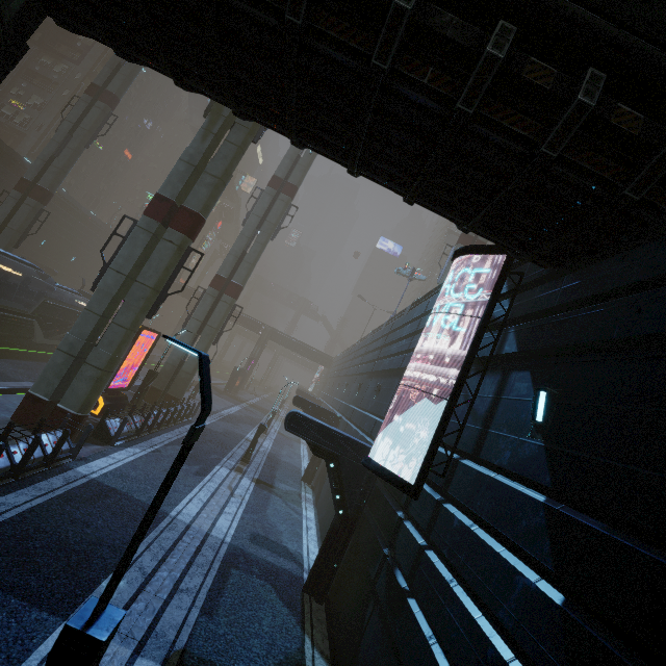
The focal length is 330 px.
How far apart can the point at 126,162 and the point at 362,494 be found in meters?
71.7

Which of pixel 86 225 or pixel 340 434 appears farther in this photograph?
pixel 86 225

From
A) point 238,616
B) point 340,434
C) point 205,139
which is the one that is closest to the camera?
point 238,616

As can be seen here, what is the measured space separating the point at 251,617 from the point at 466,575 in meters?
6.28

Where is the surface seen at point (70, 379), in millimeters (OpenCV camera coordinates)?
(-10178, 1794, 12898)

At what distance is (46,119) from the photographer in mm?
44625

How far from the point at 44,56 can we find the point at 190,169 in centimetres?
5600

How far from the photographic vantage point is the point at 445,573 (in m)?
5.84

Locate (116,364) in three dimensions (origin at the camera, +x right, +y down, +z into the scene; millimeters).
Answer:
(-8465, 1238, 12992)

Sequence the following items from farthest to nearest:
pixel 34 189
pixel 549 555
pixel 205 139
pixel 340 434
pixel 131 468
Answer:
pixel 34 189, pixel 205 139, pixel 131 468, pixel 340 434, pixel 549 555

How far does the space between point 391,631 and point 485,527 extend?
2.96 meters

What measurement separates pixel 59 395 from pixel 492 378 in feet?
49.6

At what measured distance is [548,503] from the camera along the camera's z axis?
4.53m

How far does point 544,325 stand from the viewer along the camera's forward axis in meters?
6.42

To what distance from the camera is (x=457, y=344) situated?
9977 millimetres

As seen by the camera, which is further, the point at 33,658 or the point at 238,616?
the point at 238,616

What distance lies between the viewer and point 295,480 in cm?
2180

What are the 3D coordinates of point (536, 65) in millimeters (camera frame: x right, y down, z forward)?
(2721, -3583, 4453)

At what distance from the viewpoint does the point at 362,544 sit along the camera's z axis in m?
9.69

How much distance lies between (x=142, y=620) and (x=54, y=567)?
7.41 ft

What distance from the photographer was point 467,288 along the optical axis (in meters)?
11.4

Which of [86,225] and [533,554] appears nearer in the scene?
[533,554]

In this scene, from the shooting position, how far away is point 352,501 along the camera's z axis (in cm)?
1088
